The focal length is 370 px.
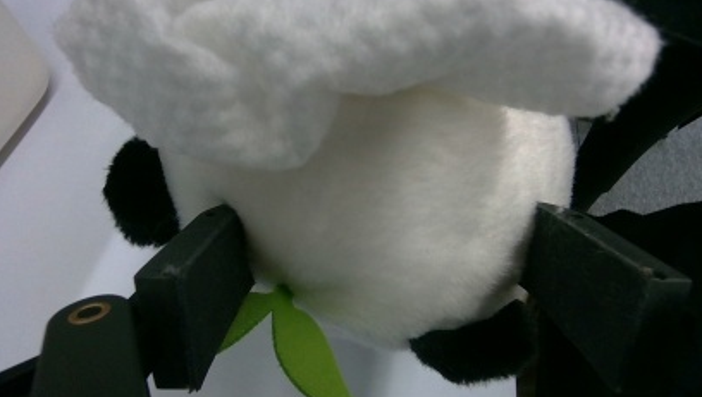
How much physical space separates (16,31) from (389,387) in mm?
296

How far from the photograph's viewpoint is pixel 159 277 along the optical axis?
0.062m

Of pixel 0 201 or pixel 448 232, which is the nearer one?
pixel 448 232

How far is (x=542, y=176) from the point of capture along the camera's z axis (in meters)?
0.086

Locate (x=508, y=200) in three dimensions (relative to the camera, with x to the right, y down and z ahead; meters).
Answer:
(0.035, 0.000, 0.081)

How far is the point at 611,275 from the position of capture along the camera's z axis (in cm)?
6.2

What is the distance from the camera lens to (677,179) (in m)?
1.140

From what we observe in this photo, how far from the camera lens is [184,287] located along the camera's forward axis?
0.207ft

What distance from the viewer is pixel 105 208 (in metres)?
0.223

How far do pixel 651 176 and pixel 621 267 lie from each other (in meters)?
1.394

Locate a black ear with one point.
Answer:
(138, 191)

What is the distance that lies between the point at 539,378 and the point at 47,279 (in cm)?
34.2

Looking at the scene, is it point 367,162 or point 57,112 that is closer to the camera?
point 367,162

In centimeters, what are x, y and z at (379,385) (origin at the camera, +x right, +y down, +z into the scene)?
(1.5, 9.7, 19.3)

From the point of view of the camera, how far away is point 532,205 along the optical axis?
0.086m

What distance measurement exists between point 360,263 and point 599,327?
4.6 cm

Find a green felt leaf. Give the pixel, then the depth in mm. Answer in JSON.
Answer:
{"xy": [301, 342], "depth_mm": 89}

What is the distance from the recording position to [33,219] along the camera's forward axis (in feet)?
0.711

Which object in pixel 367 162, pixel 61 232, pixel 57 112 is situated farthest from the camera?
pixel 57 112
